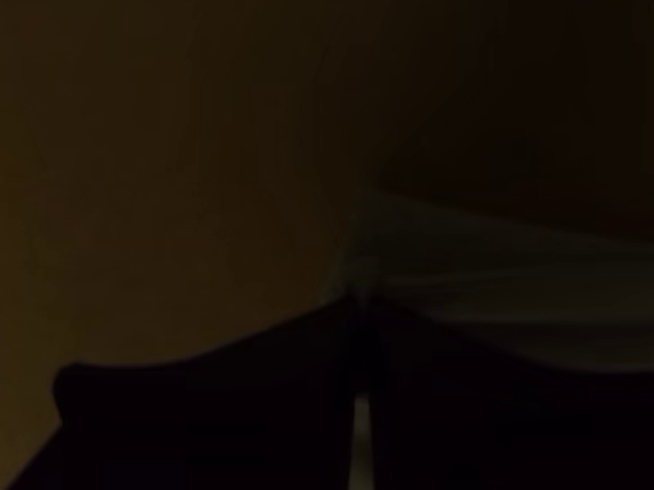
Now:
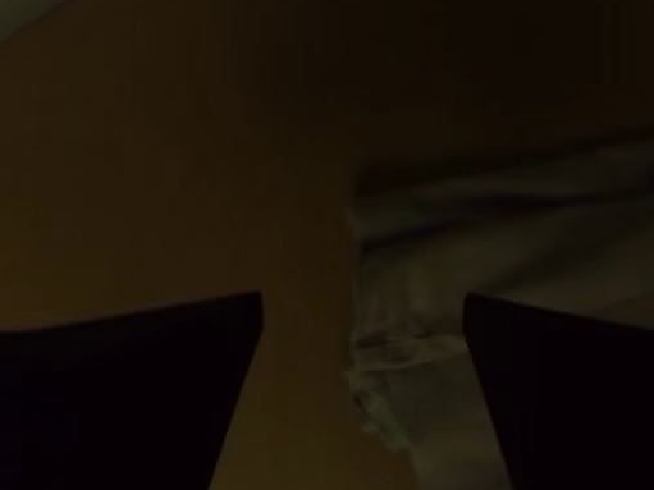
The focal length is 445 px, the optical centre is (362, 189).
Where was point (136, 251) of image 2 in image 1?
[131, 235]
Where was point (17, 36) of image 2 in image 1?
out of view
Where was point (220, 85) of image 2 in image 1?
[288, 96]
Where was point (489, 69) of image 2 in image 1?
[563, 187]
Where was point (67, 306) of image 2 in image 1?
[33, 259]
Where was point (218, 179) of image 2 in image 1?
[250, 196]
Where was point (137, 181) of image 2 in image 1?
[160, 160]
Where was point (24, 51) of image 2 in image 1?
out of view
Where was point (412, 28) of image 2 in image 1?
[503, 117]
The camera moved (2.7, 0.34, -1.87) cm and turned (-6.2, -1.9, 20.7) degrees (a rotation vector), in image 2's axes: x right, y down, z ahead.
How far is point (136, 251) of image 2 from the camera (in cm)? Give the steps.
Same point in image 1: (131, 235)
Lens distortion: too large to triangulate
Estimated depth ≈ 19.0 cm
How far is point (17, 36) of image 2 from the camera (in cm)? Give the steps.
Same point in image 1: out of view, so can't triangulate
Estimated depth ≈ 22.9 cm
